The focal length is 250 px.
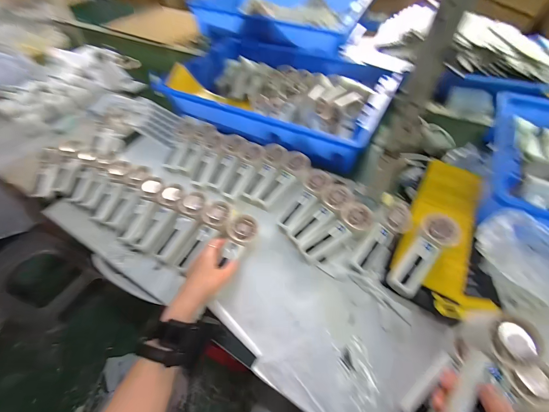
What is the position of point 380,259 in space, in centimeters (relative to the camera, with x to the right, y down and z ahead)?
(19.5, 9.8, 45.4)

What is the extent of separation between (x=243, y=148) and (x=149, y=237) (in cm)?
30.5

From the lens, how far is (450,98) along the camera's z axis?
82.2cm

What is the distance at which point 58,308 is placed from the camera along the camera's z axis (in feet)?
3.593

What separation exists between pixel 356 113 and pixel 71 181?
76.3cm

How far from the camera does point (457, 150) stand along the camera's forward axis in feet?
2.081

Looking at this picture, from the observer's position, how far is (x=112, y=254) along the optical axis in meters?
0.523

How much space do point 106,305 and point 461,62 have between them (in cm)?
166.8

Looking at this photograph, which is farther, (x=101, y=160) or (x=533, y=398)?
(x=101, y=160)

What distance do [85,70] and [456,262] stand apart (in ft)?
5.171

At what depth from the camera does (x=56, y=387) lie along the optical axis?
1.015 m

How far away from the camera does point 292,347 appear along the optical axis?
399 mm

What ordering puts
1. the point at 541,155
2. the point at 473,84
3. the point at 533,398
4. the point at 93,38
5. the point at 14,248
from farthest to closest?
the point at 93,38
the point at 14,248
the point at 473,84
the point at 541,155
the point at 533,398

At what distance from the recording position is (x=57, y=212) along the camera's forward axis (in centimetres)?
58.9

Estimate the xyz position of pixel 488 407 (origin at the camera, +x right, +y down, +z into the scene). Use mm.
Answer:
(218, 204, 251)

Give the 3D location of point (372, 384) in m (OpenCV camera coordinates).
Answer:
(0.145, 0.264, 0.365)

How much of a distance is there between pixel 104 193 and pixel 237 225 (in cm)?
35.7

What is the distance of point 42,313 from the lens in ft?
3.435

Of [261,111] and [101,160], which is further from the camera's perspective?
[261,111]

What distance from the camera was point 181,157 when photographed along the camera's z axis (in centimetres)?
65.9

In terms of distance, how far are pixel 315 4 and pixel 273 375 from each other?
5.081 ft

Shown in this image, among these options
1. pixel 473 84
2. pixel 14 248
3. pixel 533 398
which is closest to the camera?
pixel 533 398
